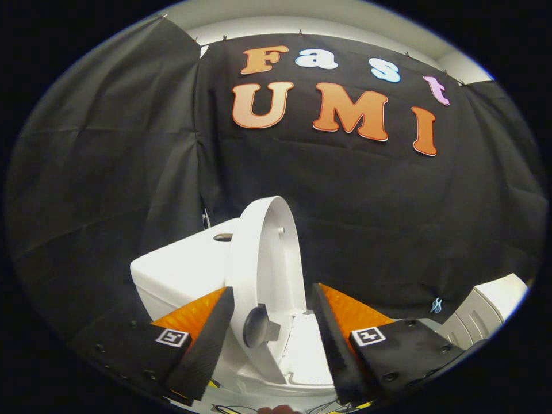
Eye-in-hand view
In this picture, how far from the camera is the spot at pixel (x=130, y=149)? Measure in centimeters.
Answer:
62.2
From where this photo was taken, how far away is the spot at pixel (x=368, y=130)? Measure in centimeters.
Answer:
84.9
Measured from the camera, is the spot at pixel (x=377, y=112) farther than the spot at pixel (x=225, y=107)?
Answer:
No.
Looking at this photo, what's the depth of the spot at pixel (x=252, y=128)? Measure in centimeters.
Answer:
100.4
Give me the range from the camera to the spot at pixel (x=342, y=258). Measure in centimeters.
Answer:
107.7
